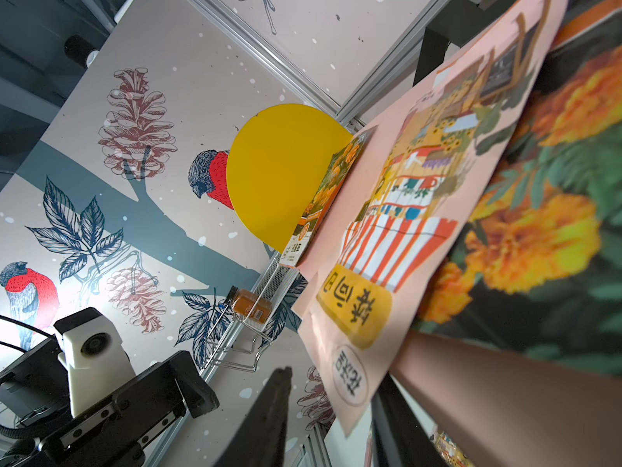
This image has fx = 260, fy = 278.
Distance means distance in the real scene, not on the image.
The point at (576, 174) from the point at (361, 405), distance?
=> 8.4 cm
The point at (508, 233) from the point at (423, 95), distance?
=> 16.3 cm
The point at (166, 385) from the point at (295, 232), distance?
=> 21.7 cm
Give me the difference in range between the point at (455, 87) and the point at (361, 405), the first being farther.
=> 5.6 cm
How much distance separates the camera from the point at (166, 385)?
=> 29.8 cm
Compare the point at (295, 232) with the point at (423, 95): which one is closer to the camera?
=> the point at (423, 95)
